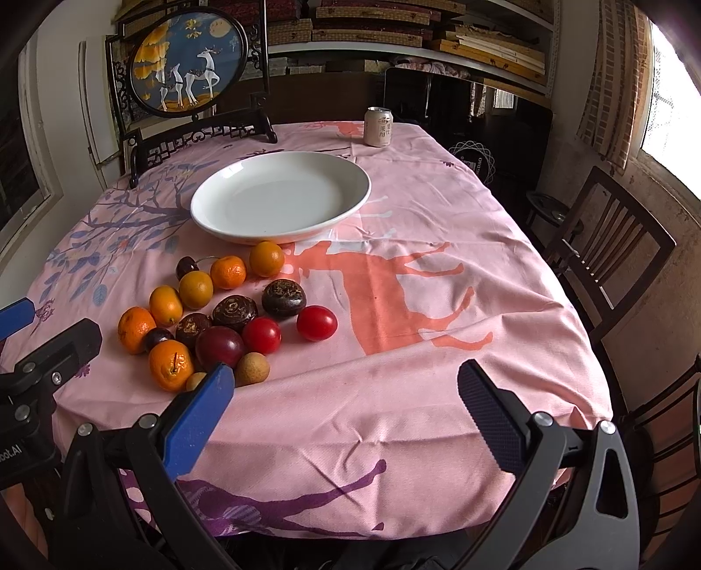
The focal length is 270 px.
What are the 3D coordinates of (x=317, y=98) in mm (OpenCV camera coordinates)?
(-140, -898, 1059)

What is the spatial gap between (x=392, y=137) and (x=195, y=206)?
1.712ft

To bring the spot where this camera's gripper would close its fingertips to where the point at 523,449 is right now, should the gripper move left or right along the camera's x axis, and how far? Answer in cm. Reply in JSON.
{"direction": "right", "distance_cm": 5.0}

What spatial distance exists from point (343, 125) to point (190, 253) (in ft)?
2.011

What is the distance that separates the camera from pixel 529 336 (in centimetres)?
21.6

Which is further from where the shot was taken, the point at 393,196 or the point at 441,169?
the point at 441,169

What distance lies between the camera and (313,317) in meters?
0.216

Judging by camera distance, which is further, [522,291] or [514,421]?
[522,291]

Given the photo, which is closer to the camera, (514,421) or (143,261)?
(514,421)

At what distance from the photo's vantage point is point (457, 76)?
3.423 feet

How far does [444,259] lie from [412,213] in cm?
9.8

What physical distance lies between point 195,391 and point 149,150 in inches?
28.26

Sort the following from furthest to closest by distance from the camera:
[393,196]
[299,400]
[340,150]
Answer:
[340,150] → [393,196] → [299,400]

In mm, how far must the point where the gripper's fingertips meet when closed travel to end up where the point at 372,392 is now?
77

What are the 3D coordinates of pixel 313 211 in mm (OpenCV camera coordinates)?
(-45, -100, 352)

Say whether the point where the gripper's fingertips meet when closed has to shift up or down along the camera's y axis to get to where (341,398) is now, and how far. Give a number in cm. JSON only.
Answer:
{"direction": "down", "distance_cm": 4.6}

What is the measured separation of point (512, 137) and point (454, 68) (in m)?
0.495

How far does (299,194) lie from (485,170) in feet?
4.118

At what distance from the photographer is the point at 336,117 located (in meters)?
1.122

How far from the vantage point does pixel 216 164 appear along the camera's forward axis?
47.9cm

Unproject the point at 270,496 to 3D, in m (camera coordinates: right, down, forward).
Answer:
(-0.049, 0.135, 0.130)

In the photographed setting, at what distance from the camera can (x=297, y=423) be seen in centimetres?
16.9

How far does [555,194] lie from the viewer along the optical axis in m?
1.157

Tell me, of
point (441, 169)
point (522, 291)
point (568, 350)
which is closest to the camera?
point (568, 350)

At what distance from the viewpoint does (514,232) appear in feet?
1.095

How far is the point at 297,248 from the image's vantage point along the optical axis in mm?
305

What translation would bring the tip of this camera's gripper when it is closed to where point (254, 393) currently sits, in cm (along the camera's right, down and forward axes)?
(-6.6, 3.8, 4.1)
